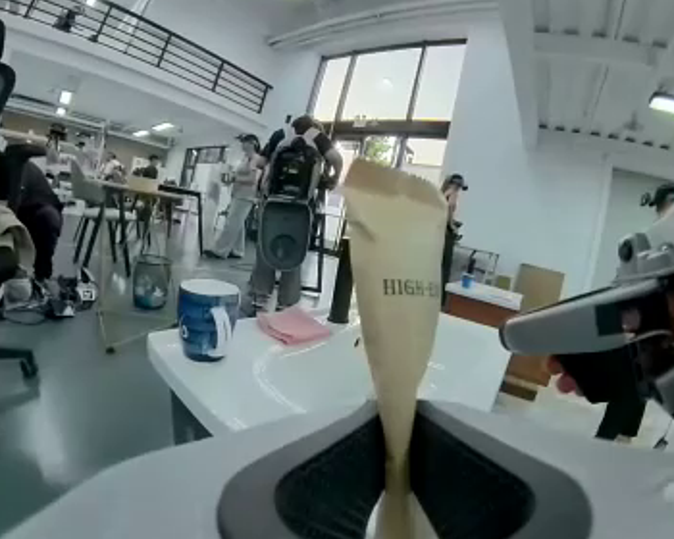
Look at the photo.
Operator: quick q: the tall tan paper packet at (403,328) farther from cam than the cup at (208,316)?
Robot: No
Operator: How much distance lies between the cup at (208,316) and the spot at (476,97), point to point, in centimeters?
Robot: 461.2 cm
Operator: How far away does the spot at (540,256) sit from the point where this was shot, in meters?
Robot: I'd say 3.142 m.
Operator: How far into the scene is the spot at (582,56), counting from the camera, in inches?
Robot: Approximately 55.0 in.
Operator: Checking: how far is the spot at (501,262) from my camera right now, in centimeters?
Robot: 341.9 cm, roughly.
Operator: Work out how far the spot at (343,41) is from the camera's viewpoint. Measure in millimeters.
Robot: Roughly 5045 mm.
